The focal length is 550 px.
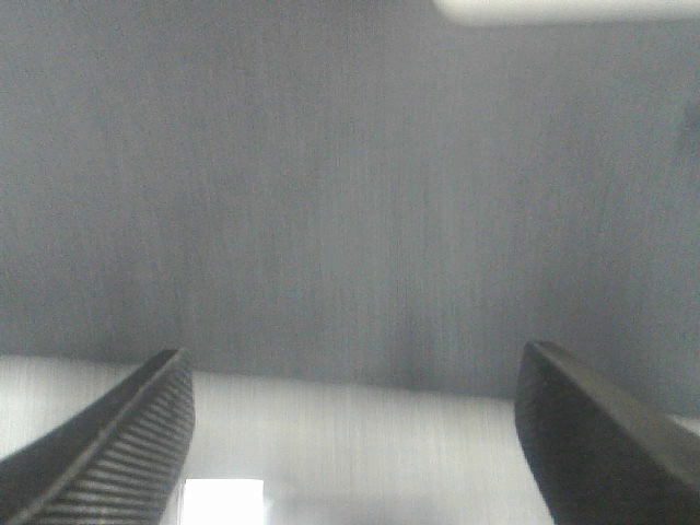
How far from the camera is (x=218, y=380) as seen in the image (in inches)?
12.91

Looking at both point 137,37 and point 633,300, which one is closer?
point 633,300

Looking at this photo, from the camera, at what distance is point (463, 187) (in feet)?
1.205

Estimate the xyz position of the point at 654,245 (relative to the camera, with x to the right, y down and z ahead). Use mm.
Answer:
(191, 1, 348)

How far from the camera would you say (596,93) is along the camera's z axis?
0.388m

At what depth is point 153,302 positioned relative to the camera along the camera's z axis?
0.347 meters

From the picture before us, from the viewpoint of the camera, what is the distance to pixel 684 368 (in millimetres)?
319

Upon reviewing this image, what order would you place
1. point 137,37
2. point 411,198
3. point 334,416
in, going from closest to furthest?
point 334,416 < point 411,198 < point 137,37

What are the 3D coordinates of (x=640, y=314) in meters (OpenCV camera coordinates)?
(0.174, 0.042, 0.332)

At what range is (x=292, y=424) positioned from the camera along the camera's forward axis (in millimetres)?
315

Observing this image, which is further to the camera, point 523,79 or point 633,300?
point 523,79

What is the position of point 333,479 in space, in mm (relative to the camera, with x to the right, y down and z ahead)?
(-9, 130, 304)

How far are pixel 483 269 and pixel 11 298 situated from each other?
301 millimetres

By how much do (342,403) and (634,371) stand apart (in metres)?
0.170

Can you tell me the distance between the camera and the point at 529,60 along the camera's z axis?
1.310 ft

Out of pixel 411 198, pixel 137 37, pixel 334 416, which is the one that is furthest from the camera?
pixel 137 37

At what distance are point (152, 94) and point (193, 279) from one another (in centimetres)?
14.8

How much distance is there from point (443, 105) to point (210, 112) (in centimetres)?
16.7

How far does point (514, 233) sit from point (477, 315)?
0.061m

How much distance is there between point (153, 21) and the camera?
425 millimetres

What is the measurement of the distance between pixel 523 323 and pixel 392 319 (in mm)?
79

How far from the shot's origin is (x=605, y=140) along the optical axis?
1.230ft

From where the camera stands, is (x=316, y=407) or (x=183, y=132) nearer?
(x=316, y=407)
